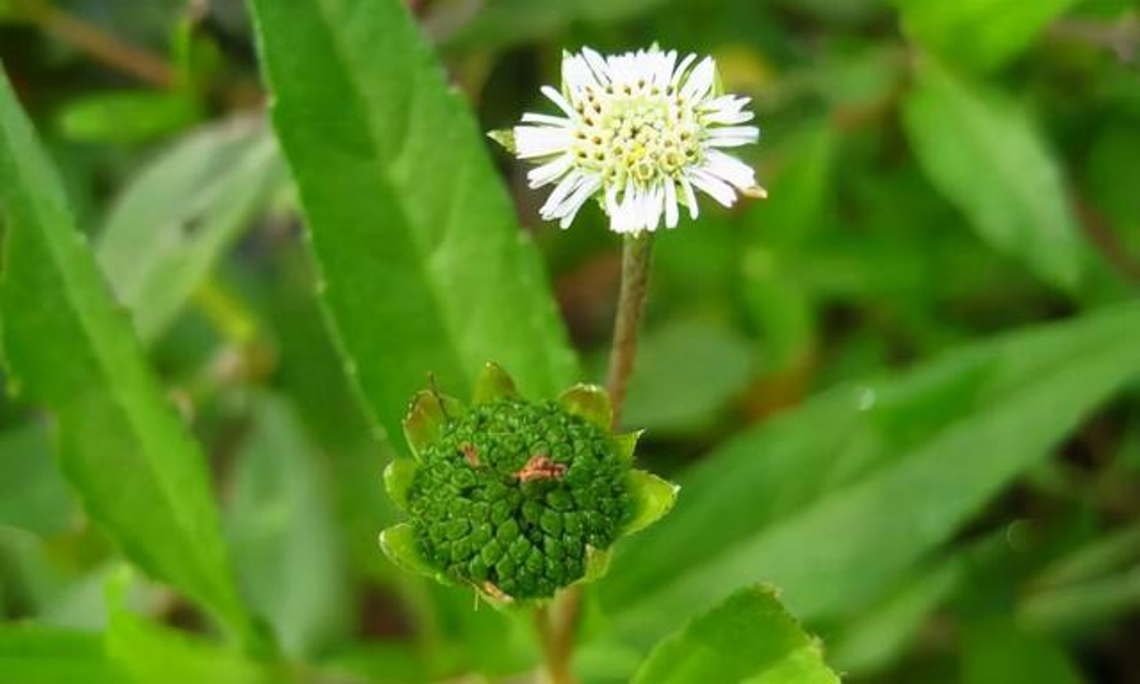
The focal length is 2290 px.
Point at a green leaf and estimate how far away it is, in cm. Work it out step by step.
Position in the image: (285, 531)
Edge pixels: (262, 394), (307, 652)
Span in pixels = sqrt((307 - 262)^2 + (652 - 394)^2) = 262 px
Real span ≈ 1.4 cm
Depth = focal length * real span / span in pixels = 2290 * 1.4 / 262 = 12.2 cm
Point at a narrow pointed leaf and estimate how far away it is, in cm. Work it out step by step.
Position in the image: (994, 171)
Edge pixels: (918, 70), (1078, 282)
Span in pixels = sqrt((1078 - 918)^2 + (282 - 70)^2) = 266 px
Real span ≈ 1.3 cm
Depth = focal length * real span / span in pixels = 2290 * 1.3 / 266 = 11.2 cm
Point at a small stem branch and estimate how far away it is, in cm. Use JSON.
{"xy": [627, 317], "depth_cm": 7.8}
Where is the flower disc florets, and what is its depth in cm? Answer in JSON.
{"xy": [636, 138], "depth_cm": 7.9}
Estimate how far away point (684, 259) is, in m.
0.125
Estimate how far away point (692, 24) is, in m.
0.130
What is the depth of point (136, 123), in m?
0.116
